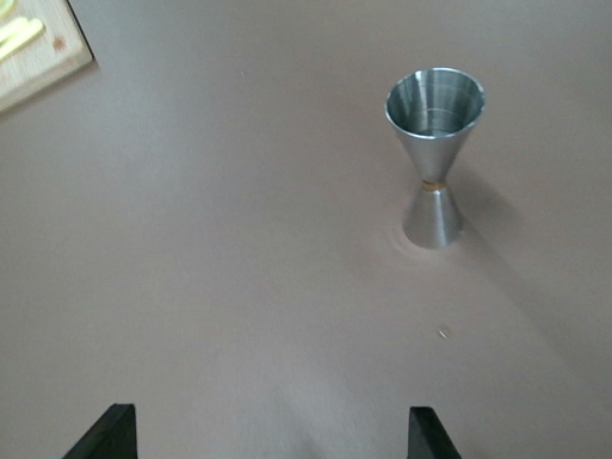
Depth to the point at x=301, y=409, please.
It's about 272 mm away.
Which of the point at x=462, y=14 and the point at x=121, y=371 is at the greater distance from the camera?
The point at x=462, y=14 lies farther out.
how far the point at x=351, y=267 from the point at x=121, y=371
Just about 172 mm.
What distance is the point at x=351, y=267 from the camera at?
Somewhere near 314 mm.
